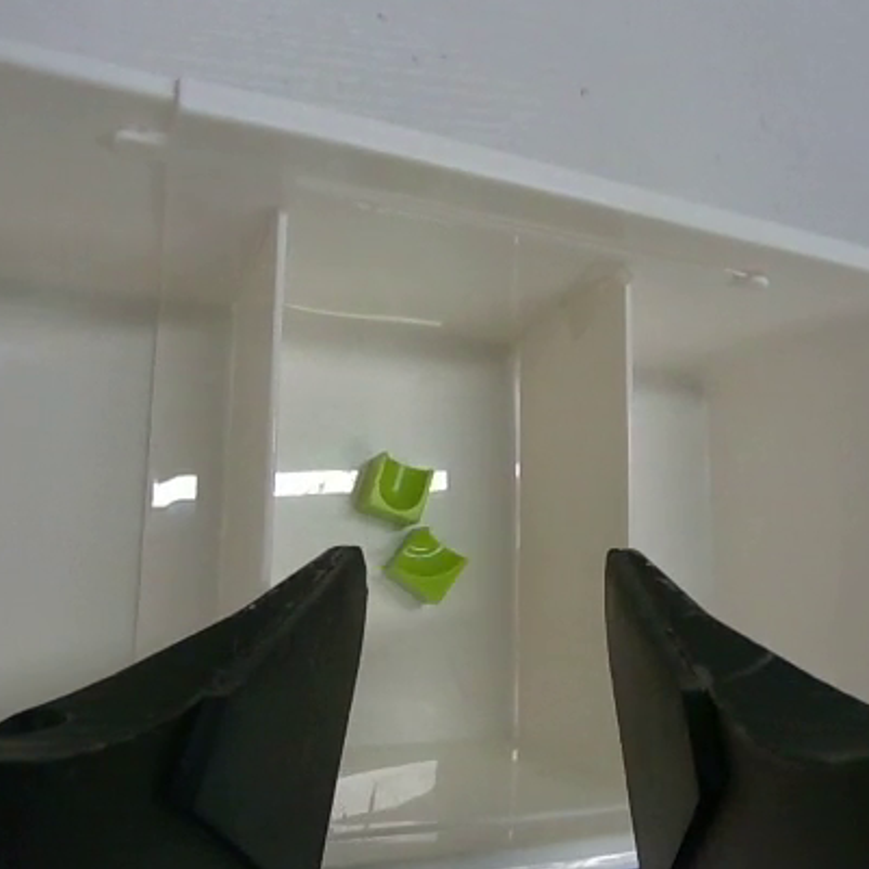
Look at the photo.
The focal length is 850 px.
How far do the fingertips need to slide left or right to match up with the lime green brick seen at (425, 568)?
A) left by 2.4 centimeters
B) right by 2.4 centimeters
A

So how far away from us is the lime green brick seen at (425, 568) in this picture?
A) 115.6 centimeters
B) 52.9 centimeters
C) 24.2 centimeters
C

